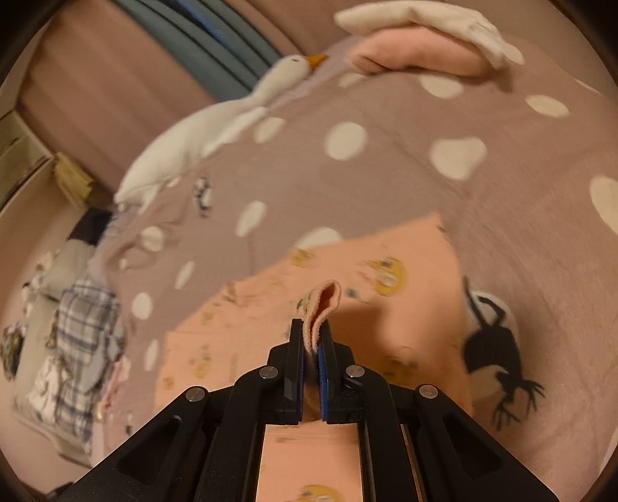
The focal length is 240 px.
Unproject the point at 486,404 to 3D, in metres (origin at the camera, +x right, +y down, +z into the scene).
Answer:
(0.106, 0.083, 0.093)

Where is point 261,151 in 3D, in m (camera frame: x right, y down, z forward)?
(-0.087, -0.211, 0.403)

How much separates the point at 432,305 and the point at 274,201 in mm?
299

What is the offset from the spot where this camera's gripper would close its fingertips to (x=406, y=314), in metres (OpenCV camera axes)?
(0.064, -0.003, 0.018)

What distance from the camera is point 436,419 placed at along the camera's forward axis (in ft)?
0.171

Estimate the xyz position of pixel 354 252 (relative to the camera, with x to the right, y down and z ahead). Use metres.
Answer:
(0.042, -0.011, 0.216)

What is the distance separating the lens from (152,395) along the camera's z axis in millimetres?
312

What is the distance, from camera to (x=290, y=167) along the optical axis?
37.2 cm

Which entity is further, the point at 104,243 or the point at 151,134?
the point at 151,134

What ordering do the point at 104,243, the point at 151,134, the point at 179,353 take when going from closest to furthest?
the point at 179,353 < the point at 104,243 < the point at 151,134

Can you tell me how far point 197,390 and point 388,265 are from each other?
6.06 inches

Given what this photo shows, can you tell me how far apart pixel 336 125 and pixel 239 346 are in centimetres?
35.0

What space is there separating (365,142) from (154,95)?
1206mm

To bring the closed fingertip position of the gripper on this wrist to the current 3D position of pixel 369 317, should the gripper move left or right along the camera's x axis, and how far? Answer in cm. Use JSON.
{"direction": "right", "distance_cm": 4.2}

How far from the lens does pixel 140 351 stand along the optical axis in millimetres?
434

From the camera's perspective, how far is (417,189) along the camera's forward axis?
0.215 metres

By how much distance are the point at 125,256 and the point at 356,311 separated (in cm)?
68.1

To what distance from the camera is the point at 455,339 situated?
0.122 meters

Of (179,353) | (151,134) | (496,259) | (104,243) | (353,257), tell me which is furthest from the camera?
(151,134)

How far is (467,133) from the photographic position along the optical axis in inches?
8.03

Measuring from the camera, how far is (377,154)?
0.281m

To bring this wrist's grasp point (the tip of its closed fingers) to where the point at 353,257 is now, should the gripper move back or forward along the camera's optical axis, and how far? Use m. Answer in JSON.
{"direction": "forward", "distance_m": 0.081}

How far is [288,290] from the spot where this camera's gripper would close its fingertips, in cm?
12.1

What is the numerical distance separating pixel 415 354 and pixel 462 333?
0.115 ft

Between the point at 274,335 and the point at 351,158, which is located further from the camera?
the point at 351,158

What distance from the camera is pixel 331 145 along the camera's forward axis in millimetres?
337

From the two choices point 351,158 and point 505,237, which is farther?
point 351,158
